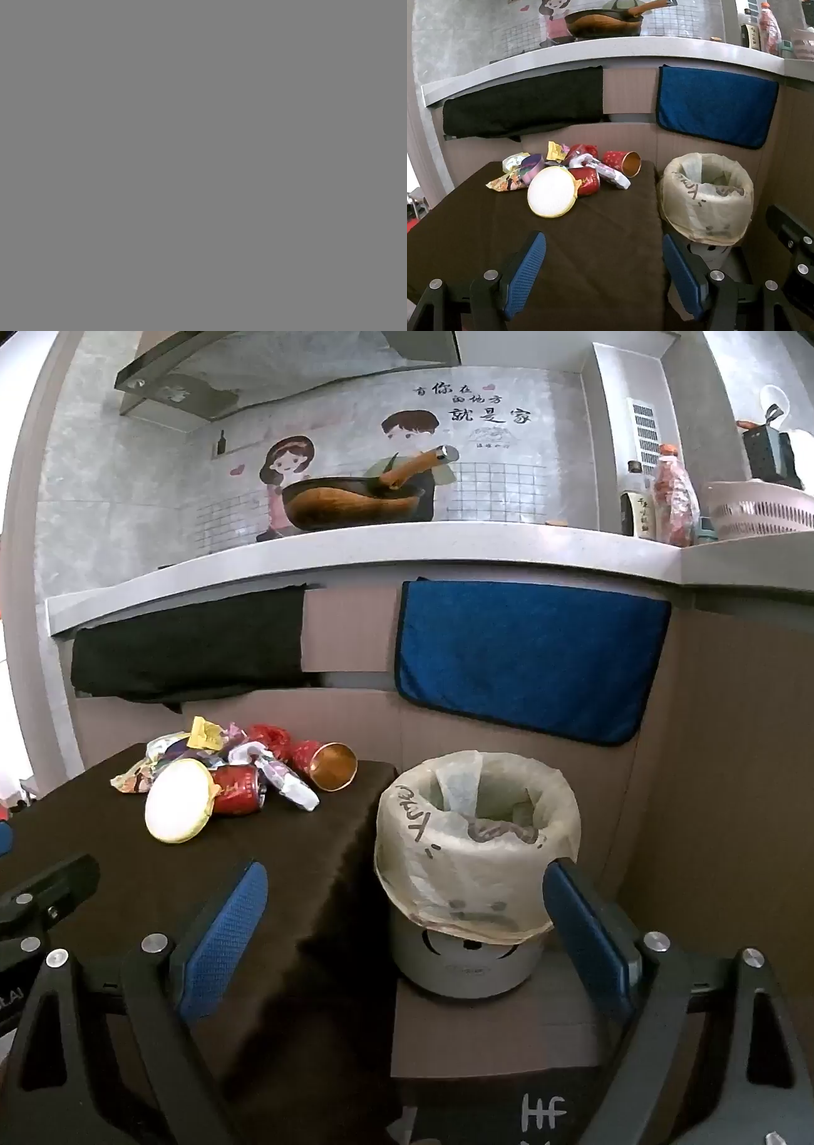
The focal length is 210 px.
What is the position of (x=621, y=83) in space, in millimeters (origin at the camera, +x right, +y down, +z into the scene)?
(30, -219, 519)

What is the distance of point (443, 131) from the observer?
2.020ft

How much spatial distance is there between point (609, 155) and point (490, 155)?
48.1 cm

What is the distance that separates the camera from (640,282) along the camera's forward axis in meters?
0.24

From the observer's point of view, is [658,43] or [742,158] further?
[742,158]

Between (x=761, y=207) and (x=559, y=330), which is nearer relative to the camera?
(x=559, y=330)

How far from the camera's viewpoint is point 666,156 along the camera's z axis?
588 mm

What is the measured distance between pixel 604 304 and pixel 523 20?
1.37 metres

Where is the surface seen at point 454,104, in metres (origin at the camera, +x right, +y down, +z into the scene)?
(-0.585, -0.242, 0.585)

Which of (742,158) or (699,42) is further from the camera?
(742,158)

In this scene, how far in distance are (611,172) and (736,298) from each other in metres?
0.39

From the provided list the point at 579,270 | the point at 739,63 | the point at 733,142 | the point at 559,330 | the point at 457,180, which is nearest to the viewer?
the point at 559,330

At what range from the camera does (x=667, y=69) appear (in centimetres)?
47.8

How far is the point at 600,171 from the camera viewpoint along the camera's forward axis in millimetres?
461

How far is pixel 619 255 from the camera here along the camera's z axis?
0.29 metres

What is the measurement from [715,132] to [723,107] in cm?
7.8

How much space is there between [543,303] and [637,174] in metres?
0.39

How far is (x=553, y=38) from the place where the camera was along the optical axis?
3.174 feet

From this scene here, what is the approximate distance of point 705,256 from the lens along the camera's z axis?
424mm

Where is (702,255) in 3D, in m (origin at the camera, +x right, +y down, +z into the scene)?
(0.224, 0.211, 0.423)

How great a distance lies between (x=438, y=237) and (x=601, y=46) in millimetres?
599

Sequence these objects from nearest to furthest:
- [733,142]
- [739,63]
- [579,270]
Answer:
[579,270] → [739,63] → [733,142]

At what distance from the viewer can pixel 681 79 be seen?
0.48 meters
